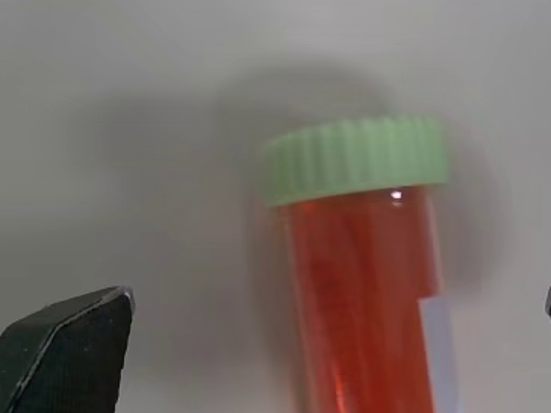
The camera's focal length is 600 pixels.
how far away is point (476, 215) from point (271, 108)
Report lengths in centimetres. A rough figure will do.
5
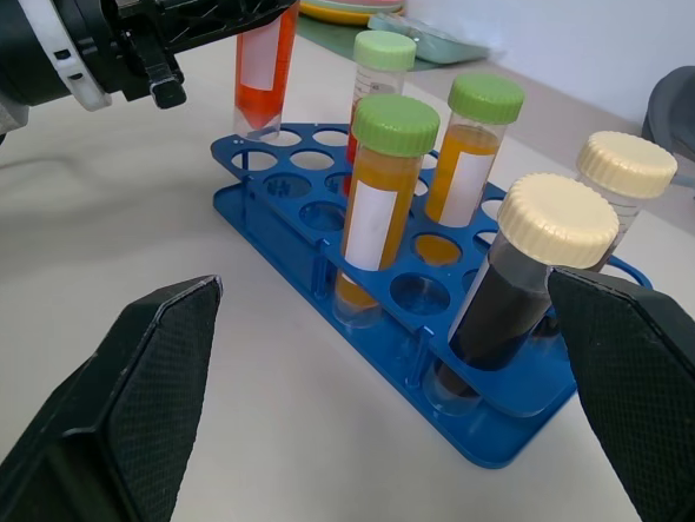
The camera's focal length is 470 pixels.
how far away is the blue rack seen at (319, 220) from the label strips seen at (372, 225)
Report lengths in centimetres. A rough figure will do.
6
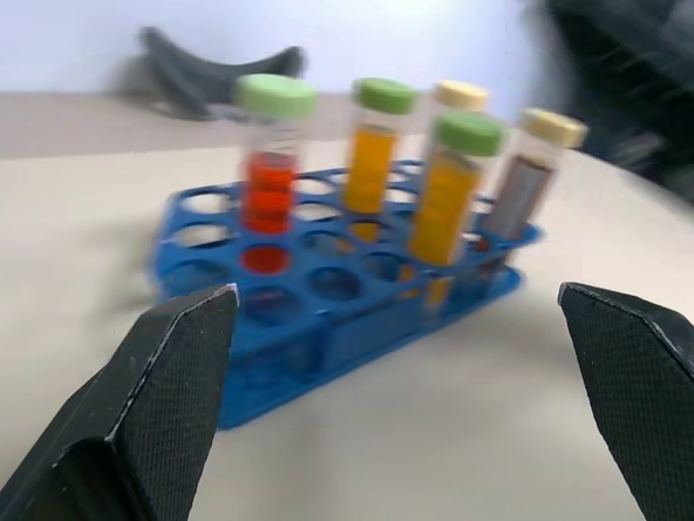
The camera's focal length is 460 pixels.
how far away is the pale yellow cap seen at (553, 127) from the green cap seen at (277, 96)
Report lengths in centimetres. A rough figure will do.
15
